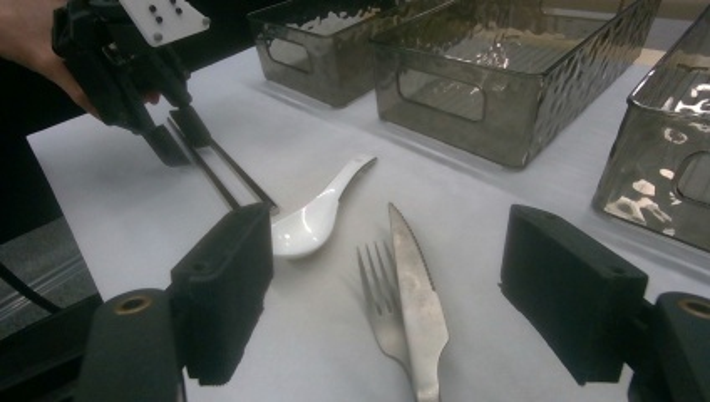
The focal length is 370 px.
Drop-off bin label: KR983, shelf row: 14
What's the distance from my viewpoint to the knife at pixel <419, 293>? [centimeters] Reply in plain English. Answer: Looks like 19 cm.
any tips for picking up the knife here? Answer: Grasp it by the smooth handle and keep the serrated edge away from people and the other gripper.
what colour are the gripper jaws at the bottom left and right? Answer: Black or very dark grey
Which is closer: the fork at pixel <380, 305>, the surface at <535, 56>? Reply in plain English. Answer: The fork at pixel <380, 305> is closest.
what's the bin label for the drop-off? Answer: KR983
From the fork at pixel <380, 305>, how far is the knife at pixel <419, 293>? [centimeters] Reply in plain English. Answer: I get 3 cm.
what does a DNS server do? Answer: It translates domain names into IP addresses so computers can find each other.
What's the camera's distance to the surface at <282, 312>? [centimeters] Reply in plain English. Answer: I'd estimate 21 cm.
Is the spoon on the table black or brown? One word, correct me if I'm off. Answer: White
